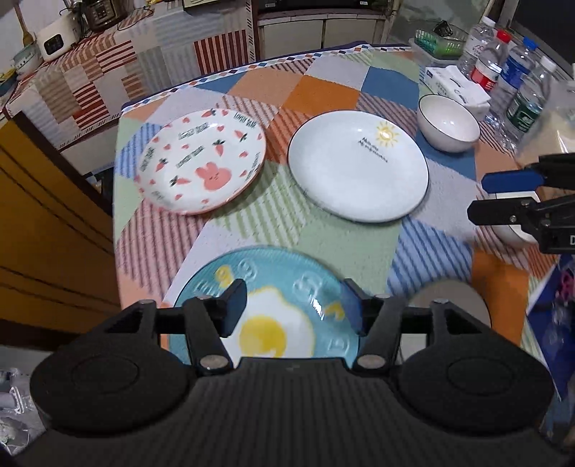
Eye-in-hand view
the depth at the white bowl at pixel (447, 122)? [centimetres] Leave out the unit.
39.8

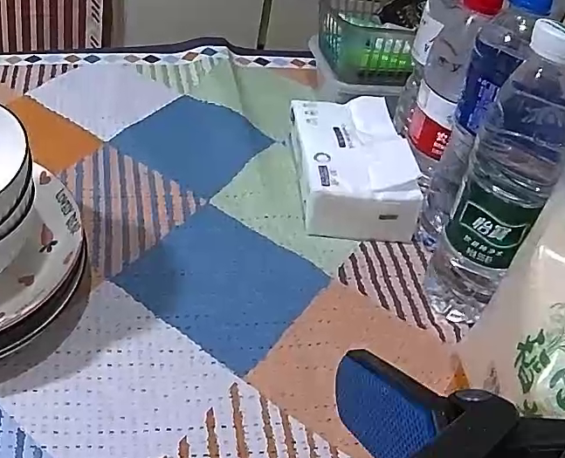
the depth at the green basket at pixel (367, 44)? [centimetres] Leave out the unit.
61.1

